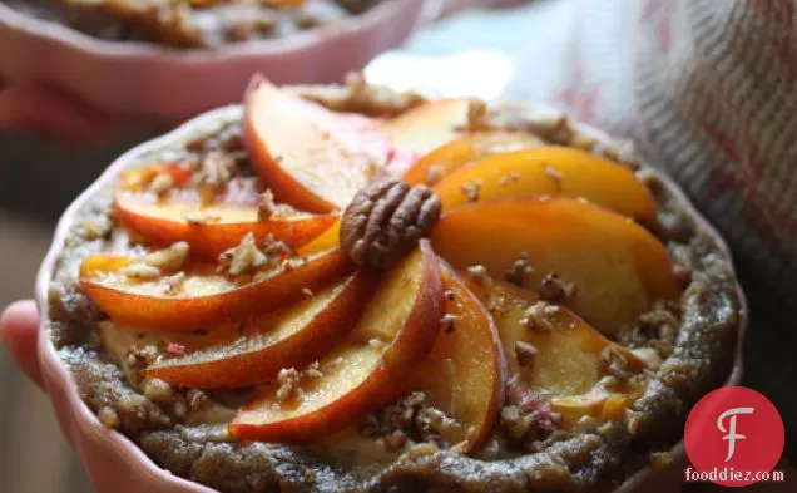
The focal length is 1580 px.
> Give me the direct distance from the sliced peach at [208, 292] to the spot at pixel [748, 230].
5.1 inches
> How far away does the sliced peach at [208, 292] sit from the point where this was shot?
12.8 inches.
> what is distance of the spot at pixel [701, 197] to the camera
It's 14.9 inches away.
